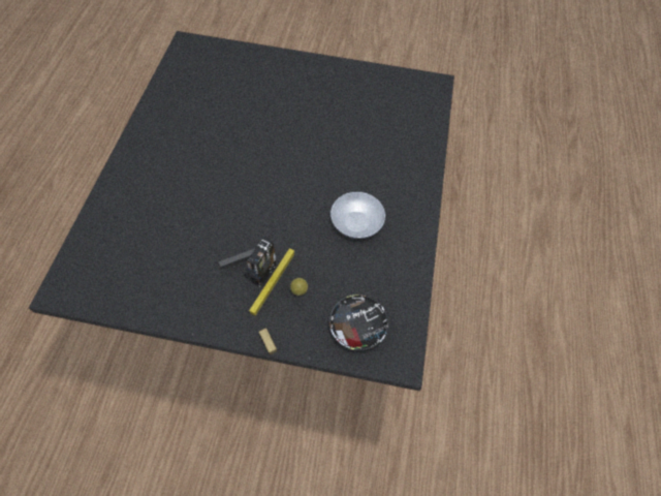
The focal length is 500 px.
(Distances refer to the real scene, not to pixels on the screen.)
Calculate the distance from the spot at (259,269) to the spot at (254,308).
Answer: About 0.09 metres.
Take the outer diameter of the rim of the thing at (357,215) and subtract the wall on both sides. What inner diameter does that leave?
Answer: About 0.13 metres.
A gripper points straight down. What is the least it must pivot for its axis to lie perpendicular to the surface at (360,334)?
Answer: About 1 deg.
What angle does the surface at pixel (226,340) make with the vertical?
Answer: About 90 deg.
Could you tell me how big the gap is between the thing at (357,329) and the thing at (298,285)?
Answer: About 0.08 metres.
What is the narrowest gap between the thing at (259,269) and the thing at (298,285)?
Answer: About 0.06 metres.
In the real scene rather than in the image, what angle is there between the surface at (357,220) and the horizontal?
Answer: About 0 deg.
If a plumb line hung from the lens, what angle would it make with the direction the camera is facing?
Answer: About 30 deg.
